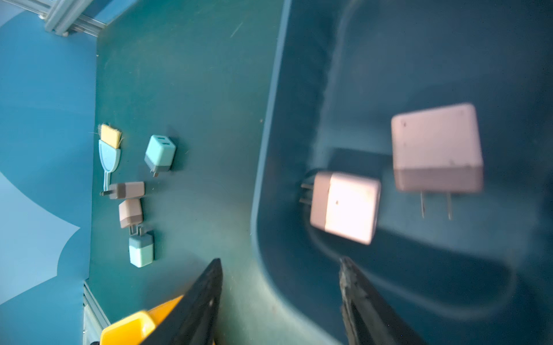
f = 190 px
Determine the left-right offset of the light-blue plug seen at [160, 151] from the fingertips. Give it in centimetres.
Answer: Left 18.3cm
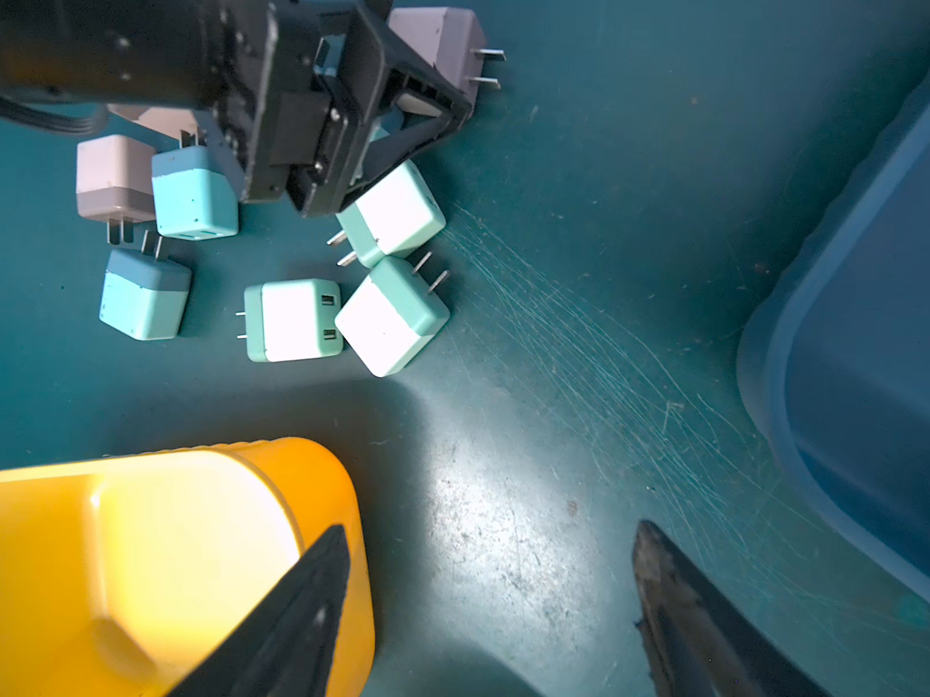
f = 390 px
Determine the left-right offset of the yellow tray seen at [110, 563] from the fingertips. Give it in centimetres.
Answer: Left 26.4cm
